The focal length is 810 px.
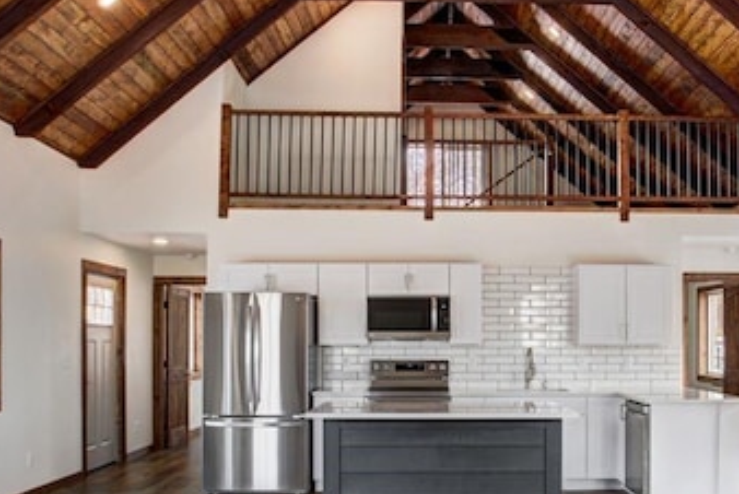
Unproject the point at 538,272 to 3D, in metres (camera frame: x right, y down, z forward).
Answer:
(1.55, 0.23, 7.29)

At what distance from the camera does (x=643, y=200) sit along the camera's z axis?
7.06m

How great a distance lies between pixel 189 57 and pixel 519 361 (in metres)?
3.92

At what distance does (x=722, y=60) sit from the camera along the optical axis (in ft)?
22.6

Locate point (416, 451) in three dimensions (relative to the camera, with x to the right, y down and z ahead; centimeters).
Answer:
(29, 127, 493)

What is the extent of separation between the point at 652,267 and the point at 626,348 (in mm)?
783

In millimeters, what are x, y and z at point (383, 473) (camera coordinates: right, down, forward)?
(91, 1406, 4944)

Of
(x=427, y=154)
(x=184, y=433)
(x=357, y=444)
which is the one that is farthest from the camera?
(x=184, y=433)

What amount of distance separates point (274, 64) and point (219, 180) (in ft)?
6.19

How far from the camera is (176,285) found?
31.5 ft

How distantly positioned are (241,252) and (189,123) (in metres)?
1.24

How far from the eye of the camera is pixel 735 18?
6.09 metres

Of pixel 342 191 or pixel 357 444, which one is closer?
pixel 357 444

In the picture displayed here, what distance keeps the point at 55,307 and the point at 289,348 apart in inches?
81.5

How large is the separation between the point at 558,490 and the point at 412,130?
6442 millimetres

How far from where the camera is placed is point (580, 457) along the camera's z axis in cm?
667

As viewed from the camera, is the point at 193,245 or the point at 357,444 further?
the point at 193,245

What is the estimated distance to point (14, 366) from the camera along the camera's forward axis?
6.56m

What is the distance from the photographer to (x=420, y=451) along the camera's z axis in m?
4.93

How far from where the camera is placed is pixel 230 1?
23.5 ft

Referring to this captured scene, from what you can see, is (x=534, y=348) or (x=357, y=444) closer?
(x=357, y=444)

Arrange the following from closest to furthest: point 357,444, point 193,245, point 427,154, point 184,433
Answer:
point 357,444
point 427,154
point 193,245
point 184,433

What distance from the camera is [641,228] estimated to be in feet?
23.8
